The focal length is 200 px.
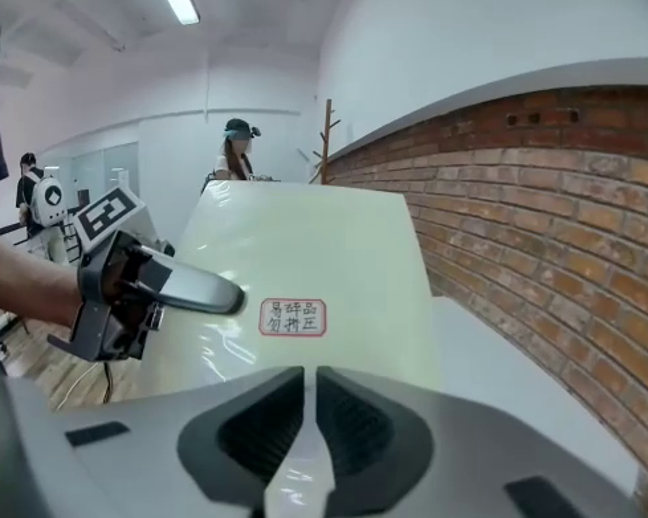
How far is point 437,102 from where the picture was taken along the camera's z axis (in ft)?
1.786

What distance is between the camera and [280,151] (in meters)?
2.469

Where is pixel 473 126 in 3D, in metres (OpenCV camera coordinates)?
(0.535, -0.471, 0.548)

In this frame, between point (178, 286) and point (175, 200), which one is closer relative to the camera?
point (178, 286)

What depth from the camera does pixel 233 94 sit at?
206.4cm

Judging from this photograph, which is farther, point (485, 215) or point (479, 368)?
point (485, 215)

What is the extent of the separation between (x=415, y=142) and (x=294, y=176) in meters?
2.032

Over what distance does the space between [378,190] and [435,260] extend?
65.3 centimetres

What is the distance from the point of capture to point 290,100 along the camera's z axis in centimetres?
226.3

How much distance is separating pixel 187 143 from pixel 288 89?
1531mm

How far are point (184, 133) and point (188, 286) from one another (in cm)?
312.1

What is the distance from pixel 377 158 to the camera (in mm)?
1246

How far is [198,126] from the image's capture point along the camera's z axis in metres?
2.084

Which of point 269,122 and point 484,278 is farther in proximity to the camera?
point 269,122

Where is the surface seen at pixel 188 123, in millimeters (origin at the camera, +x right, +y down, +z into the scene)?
(-1761, -1834, 2036)

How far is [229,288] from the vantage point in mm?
135

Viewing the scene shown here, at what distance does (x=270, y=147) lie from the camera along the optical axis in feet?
7.951

